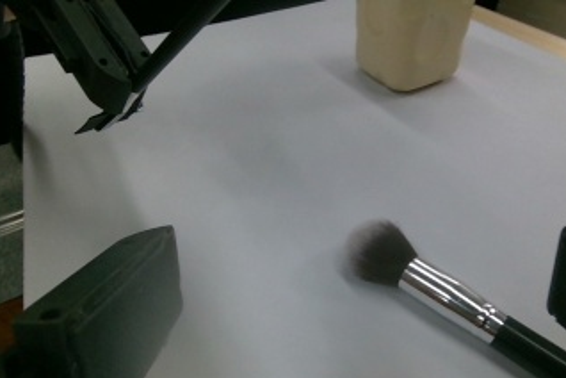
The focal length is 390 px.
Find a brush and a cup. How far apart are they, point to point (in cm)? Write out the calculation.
Brush: at (436, 287), depth ≈ 19.1 cm
Cup: at (410, 41), depth ≈ 31.8 cm
Gap across the image ≈ 17.9 cm
Depth gap = 31.8 − 19.1 = 12.7 cm
Distance = √(gap across the image² + depth gap²) = √(17.9² + 12.7²) = 21.9 cm
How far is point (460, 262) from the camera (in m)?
0.222
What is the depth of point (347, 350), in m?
0.187
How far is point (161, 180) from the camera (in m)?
0.278
